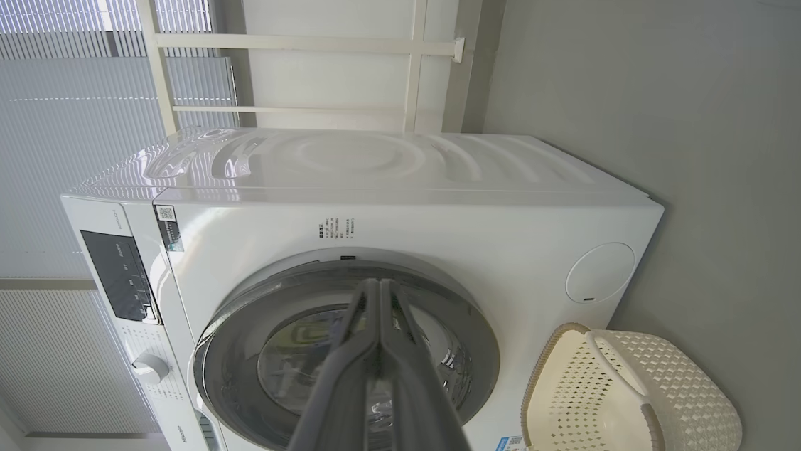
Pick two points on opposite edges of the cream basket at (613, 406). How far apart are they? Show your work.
Physical size ~ 28.9 cm
Edges: (522, 406), (733, 406)
Apparent size = 733 - 522 = 211 px
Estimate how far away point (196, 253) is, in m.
0.443
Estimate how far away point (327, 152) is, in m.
0.599
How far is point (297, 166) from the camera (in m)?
0.526
